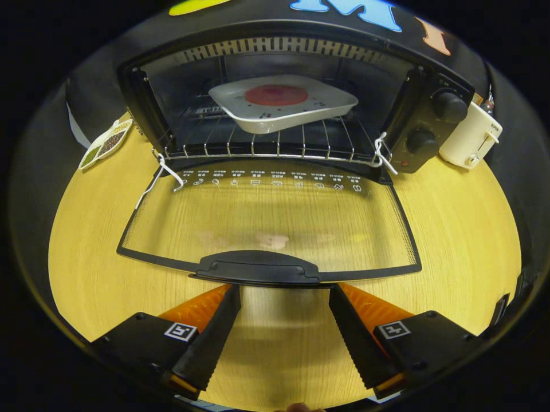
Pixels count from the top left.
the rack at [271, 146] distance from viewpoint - 18.0 centimetres
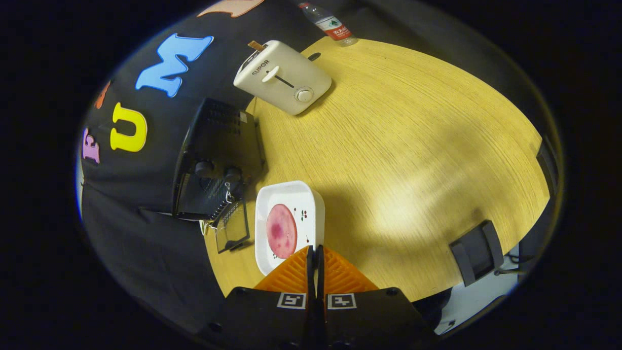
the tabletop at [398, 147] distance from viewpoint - 19.0 centimetres
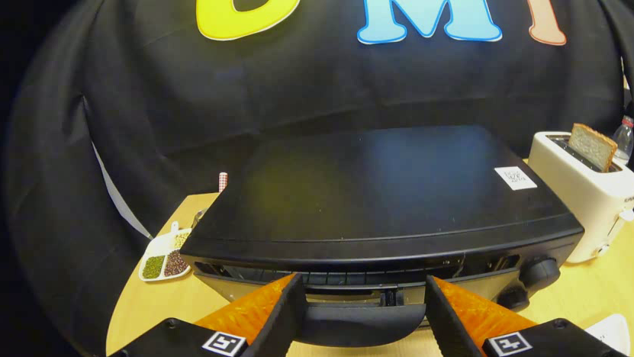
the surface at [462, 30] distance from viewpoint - 43.0 centimetres
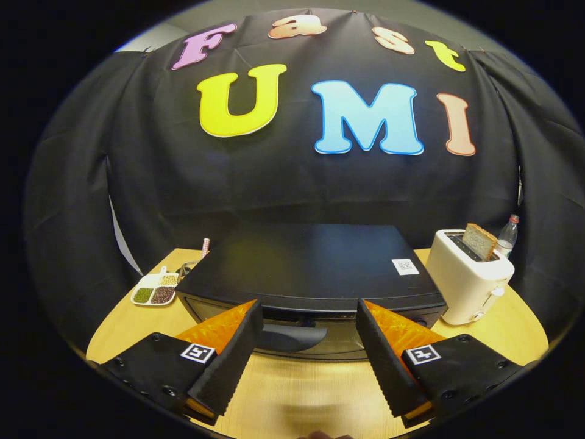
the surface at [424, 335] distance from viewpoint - 7.2 centimetres
